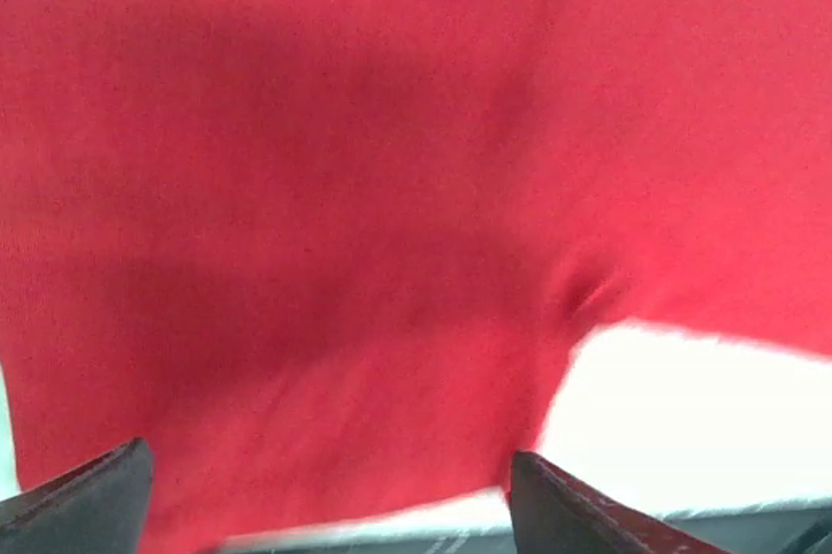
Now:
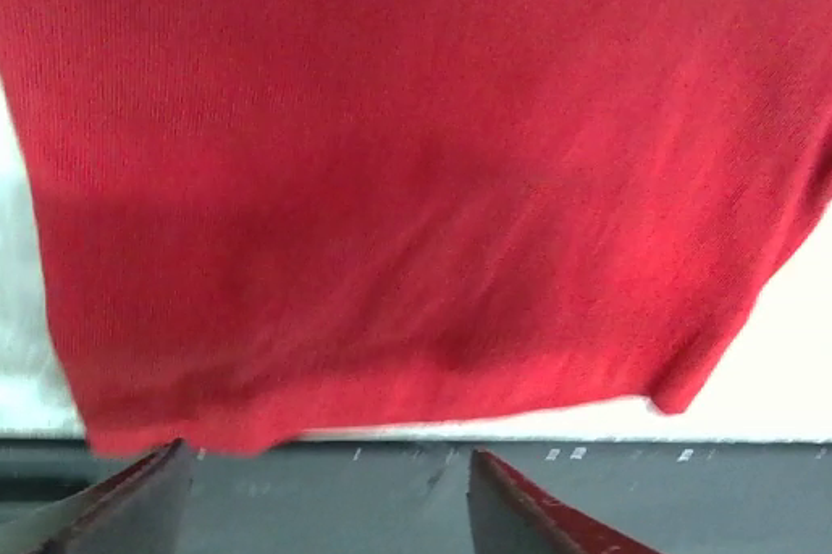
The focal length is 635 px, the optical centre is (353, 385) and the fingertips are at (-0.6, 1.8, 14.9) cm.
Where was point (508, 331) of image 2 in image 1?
[370, 448]
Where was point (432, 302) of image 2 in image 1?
[303, 436]
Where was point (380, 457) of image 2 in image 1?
out of view
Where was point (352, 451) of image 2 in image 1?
out of view
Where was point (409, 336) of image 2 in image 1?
[291, 461]
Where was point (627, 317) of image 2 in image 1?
[463, 428]
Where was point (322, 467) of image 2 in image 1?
out of view
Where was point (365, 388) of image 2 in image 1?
[265, 500]
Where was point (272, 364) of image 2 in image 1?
[187, 491]
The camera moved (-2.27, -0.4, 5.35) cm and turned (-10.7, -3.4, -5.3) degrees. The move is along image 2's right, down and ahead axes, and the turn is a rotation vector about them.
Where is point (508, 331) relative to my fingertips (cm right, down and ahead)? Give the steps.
Same point in image 1: (370, 448)
Lens distortion: small
Without the rotation = (370, 448) rotated by (10.7, 3.4, 5.3) degrees = (407, 332)
Parallax in x = 407 - 508 = -101 px
Pixels from centre = 407 - 353 = 54 px
Depth = (focal length × move right - pixels from centre × move ahead) / parallax = (635 × (-2.27) - 54 × 5.35) / (-101) = (-1441.45 - 288.9) / (-101) = -1730.35 / (-101) = 17.1 cm
Right of the camera = (x - centre x) × depth / focal length = (508 - 353) × 17.1 / 635 = 4.2 cm
Down from the camera = (y - centre y) × depth / focal length = (331 - 385) × 17.1 / 635 = -1.5 cm
Offset = (right, down, depth) - fingertips = (4.2, -1.5, 17.1) - (-0.6, 1.8, 14.9) = (4.8, -3.3, 2.2) cm
Would closing now pinch that exact spot? no
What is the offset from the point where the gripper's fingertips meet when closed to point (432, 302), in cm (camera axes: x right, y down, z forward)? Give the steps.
Same point in image 1: (303, 436)
Lens distortion: small
Without the rotation = (303, 436) rotated by (10.7, 3.4, 5.3) degrees = (342, 314)
Parallax in x = 342 - 432 = -90 px
Pixels from centre = 342 - 353 = -11 px
Depth = (focal length × move right - pixels from centre × move ahead) / parallax = (635 × (-2.27) - (-11) × 5.35) / (-90) = (-1441.45 - (-58.85)) / (-90) = -1382.6 / (-90) = 15.4 cm
Right of the camera = (x - centre x) × depth / focal length = (432 - 353) × 15.4 / 635 = 1.9 cm
Down from the camera = (y - centre y) × depth / focal length = (302 - 385) × 15.4 / 635 = -2.0 cm
Offset = (right, down, depth) - fingertips = (1.9, -2.0, 15.4) - (-0.6, 1.8, 14.9) = (2.5, -3.8, 0.5) cm
Would closing now pinch that exact spot? no
